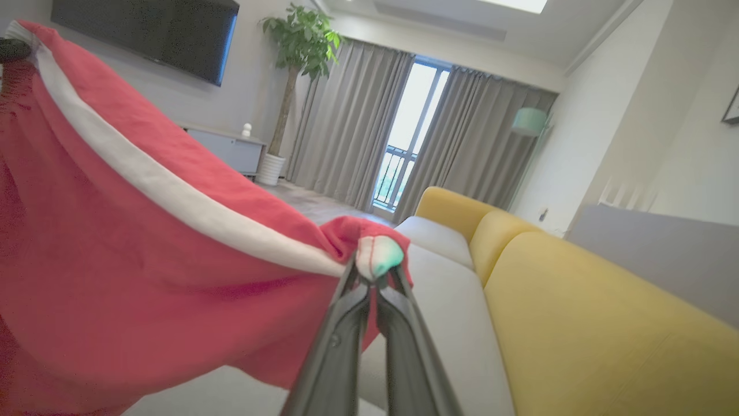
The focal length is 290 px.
<question>I want the depth gap: how far behind point [618, 282] is point [507, 127]? [feet]</question>
<answer>8.7 feet</answer>
<question>depth of point [420, 55]
[feet]</question>
<answer>11.1 feet</answer>
<question>Which one is closer up, point [638, 49] or point [644, 398]?</question>
<answer>point [644, 398]</answer>
<question>Which of these is closer to the viewer: point [585, 220] or point [364, 33]?</question>
<answer>point [585, 220]</answer>
<question>How far is it from point [420, 55] over to point [364, 33]? [feet]</question>
<answer>2.5 feet</answer>
